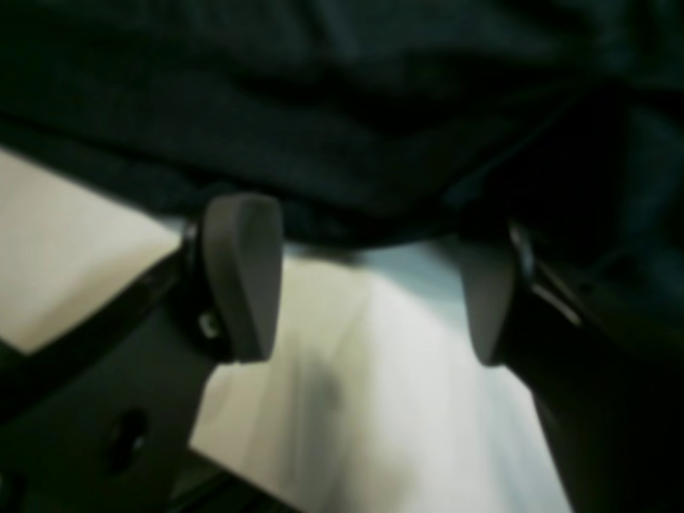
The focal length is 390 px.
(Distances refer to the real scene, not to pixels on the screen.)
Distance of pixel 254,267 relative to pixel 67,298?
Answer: The distance is about 12.1 cm.
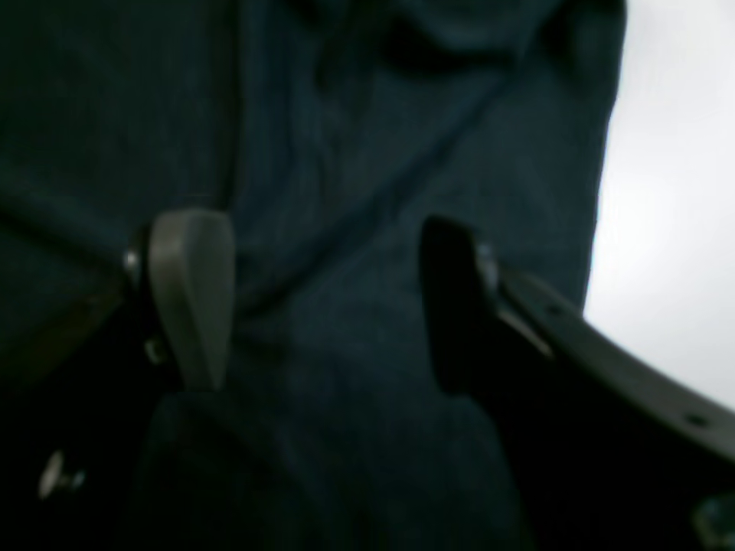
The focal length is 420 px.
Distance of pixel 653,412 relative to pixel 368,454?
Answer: The distance is about 11.8 cm.
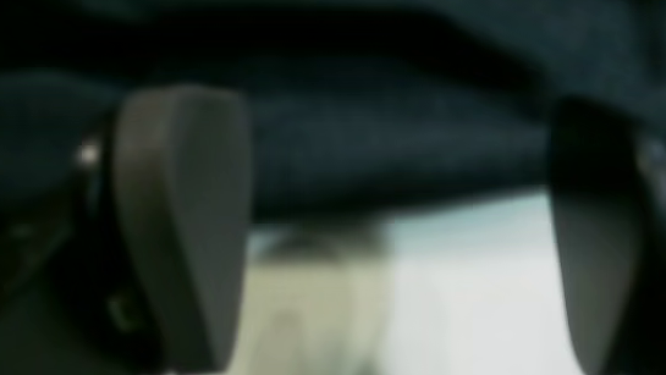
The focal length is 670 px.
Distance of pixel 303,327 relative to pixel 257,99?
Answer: The distance is about 5.3 cm.
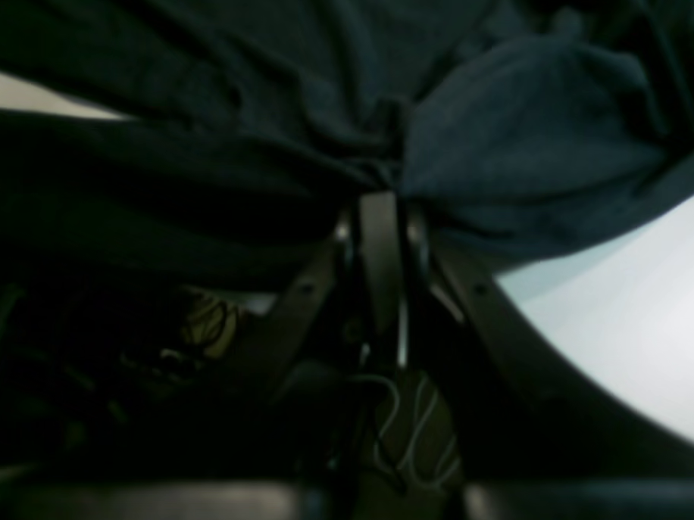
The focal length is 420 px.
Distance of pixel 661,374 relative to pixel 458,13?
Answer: The distance is about 18.8 cm.
